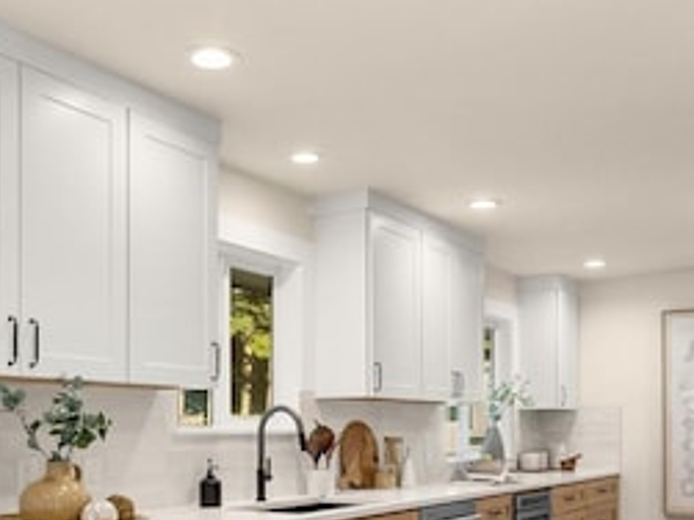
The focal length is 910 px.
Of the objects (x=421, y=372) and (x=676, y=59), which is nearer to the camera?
(x=676, y=59)

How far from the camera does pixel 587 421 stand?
6983 millimetres

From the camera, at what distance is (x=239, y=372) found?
4.25 meters

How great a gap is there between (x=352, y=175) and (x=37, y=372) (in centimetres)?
204

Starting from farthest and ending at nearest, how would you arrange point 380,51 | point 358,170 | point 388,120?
point 358,170, point 388,120, point 380,51

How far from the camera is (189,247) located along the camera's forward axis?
3329 millimetres

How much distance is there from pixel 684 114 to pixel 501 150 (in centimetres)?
76

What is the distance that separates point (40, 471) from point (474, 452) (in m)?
3.88

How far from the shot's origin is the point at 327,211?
462 cm

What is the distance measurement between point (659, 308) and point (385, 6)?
4.89 metres

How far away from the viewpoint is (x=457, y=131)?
3.73 meters

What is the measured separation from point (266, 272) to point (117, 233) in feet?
4.96

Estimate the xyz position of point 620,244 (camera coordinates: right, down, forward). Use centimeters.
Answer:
(173, -8, 591)

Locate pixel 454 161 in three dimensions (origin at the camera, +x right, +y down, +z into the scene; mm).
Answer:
(472, -419, 4146)

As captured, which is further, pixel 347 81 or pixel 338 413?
pixel 338 413

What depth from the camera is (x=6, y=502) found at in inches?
112

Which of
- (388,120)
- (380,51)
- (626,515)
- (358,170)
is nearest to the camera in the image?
(380,51)

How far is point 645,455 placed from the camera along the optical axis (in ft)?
22.1

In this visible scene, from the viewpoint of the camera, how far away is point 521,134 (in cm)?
376

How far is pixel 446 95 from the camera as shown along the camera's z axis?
3334mm

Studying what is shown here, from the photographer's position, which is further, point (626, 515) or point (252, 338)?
point (626, 515)

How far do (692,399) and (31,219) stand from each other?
207 inches

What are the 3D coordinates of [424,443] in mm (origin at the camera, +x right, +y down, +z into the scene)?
(461, 1107, 5384)
